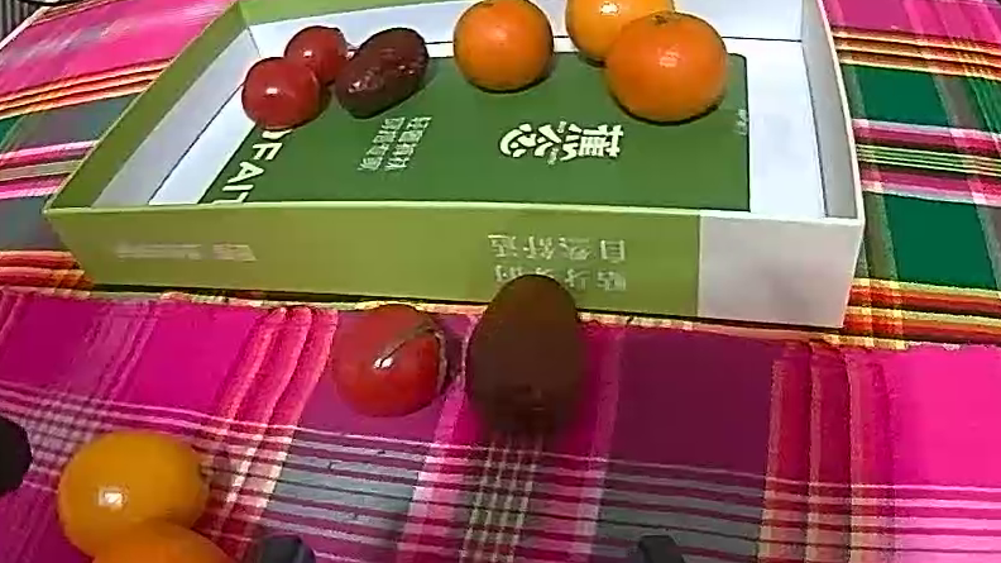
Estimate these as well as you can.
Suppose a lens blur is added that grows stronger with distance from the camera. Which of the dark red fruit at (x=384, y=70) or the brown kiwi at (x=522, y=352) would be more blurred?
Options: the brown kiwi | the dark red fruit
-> the dark red fruit
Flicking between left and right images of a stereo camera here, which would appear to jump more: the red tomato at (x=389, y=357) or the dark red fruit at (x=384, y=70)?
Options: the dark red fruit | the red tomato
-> the red tomato
